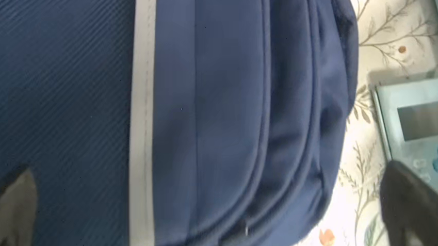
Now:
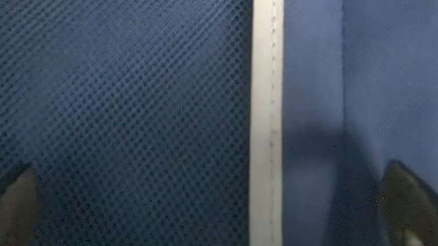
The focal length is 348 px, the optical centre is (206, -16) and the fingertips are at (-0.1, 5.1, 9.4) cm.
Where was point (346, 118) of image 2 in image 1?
[199, 80]
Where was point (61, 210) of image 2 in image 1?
out of view
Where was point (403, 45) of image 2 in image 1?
[233, 30]
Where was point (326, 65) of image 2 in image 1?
[184, 46]
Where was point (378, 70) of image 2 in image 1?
[215, 46]
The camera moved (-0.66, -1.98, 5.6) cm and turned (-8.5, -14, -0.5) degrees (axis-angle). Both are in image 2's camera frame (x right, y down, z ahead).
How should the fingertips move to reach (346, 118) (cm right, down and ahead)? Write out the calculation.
Same point in image 1: (199, 80)
Lens distortion: small
Corrected for the turn = (199, 80) rotated by (8.5, 14, 0.5) degrees = (284, 28)
Disparity in y = 28 - 118 = -90 px
Pixels from centre = 28 - (-16) = 44 px
Depth = (focal length · move down - pixels from centre · move ahead) / disparity = (348 · (-1.98) - 44 · 5.6) / (-90) = (-689.04 - 246.4) / (-90) = -935.44 / (-90) = 10.4 cm
Right of the camera ≈ 4.2 cm
Down from the camera ≈ 3.8 cm
From the fingertips = (right, down, depth) - fingertips = (4.2, 3.8, 10.4) - (-0.1, 5.1, 9.4) = (4.3, -1.3, 1.0) cm
Between the fingers? maybe
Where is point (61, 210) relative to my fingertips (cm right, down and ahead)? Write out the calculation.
Same point in image 1: out of view, so can't triangulate
Depth ≈ 9.8 cm
Right of the camera ≈ -4.1 cm
Down from the camera ≈ 6.0 cm
From the fingertips = (right, down, depth) - fingertips = (-4.1, 6.0, 9.8) - (-0.1, 5.1, 9.4) = (-4.0, 0.9, 0.4) cm
Between the fingers? maybe
